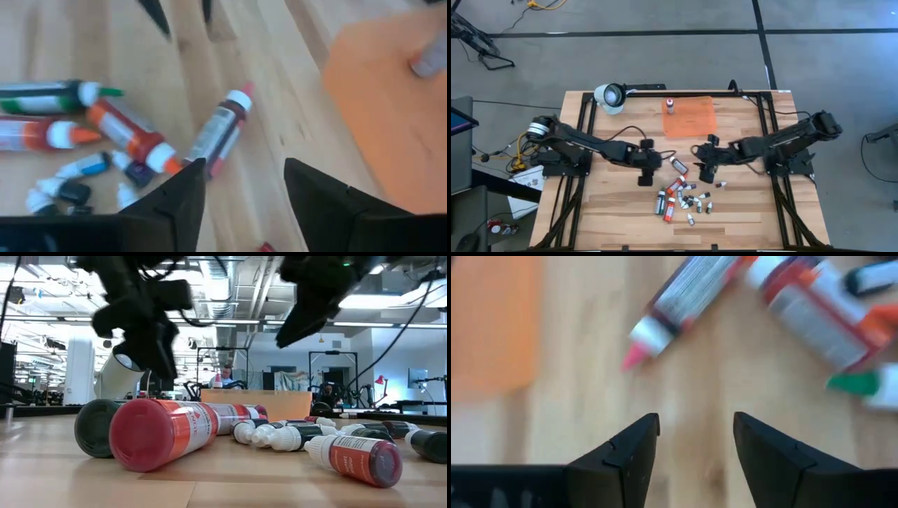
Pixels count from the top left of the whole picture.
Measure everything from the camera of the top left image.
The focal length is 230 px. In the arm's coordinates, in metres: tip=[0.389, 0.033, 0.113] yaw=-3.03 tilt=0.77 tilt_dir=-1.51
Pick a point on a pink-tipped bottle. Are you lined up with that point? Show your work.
Pink-tipped bottle: pixel (223, 131)
Where the gripper would land if lowered vertically: (228, 197)
Offset right in the image ≈ -0.007 m
Offset up in the image ≈ 0.057 m
Image right, in the arm's axes = (cos(yaw), sin(yaw)) = (cos(-3.03), sin(-3.03)) = (-0.994, -0.111)
Image up, in the arm's axes = (-sin(yaw), cos(yaw)) = (0.111, -0.994)
Move = offset right · image right + offset up · image up = -0.007 · (-0.994, -0.111) + 0.057 · (0.111, -0.994) = (0.013, -0.056) m
New position = tip + move = (0.389, 0.033) + (0.013, -0.056) = (0.402, -0.023) m
Length of the move = √(0.013² + (-0.056)²) = 0.057 m
Lined up (within 0.02 m)? 0.057 ≥ 0.02, so no
